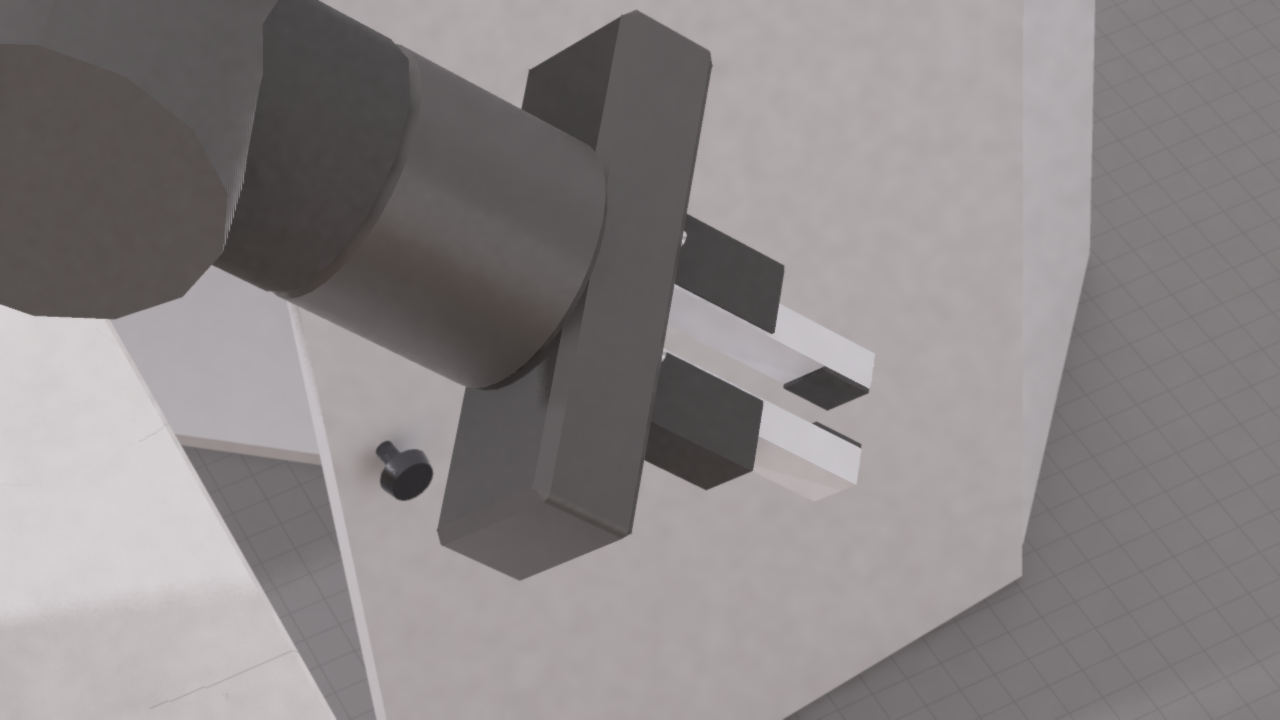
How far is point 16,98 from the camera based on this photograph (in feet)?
2.649

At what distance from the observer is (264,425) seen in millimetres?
2386

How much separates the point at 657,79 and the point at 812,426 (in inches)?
3.96

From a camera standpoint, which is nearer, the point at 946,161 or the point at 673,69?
the point at 673,69

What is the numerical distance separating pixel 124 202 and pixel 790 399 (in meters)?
1.196

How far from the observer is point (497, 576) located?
1.948 meters

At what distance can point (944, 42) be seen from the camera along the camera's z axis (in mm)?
1893

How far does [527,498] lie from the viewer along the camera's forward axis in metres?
0.881

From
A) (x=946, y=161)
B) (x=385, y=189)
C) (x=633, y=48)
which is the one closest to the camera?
(x=385, y=189)

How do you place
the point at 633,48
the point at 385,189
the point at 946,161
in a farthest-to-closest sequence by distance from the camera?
the point at 946,161
the point at 633,48
the point at 385,189

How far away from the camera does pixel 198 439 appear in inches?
93.91

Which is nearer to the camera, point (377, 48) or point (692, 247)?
point (377, 48)

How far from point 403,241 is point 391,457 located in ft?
3.126

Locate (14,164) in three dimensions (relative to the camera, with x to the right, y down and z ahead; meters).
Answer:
(-0.142, -0.044, 0.824)

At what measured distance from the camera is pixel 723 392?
940 mm

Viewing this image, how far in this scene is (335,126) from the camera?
0.856 metres

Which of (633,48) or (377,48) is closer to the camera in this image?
(377,48)

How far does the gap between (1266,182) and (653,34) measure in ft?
5.243

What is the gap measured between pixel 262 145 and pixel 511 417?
0.100 metres

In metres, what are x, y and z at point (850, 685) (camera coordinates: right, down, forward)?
(0.129, 0.199, 2.219)

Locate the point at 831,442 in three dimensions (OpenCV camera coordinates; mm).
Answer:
(51, 22, 959)

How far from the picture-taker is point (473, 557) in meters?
0.913
